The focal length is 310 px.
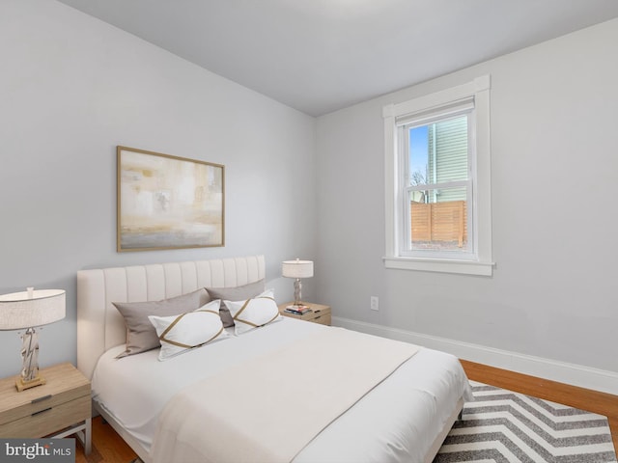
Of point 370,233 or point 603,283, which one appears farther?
point 370,233

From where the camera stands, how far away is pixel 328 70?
116 inches

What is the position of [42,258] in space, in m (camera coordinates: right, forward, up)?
(-1.68, 1.94, -0.17)

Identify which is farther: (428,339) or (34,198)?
(428,339)

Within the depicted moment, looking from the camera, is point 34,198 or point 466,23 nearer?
point 34,198

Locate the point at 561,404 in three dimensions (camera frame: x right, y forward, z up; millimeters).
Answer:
(1815, 2219, -1246)

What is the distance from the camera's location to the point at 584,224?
242cm

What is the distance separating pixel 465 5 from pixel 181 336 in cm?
291

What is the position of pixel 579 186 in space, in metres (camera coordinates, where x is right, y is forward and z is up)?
(2.14, 2.44, 0.36)

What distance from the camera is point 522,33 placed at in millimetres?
2422

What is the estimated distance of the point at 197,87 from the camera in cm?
282

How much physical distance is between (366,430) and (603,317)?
2.32m

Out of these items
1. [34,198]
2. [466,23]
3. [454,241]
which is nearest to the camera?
[34,198]

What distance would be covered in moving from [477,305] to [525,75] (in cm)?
207

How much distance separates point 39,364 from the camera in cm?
193

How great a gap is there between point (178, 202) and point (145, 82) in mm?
973

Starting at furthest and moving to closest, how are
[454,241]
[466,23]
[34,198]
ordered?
1. [454,241]
2. [466,23]
3. [34,198]

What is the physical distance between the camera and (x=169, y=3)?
207 centimetres

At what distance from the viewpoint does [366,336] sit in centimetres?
231

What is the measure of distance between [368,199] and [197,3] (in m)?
2.43

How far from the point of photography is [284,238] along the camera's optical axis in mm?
3705

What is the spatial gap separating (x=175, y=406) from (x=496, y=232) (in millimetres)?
2819

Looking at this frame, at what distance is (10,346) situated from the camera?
183 centimetres
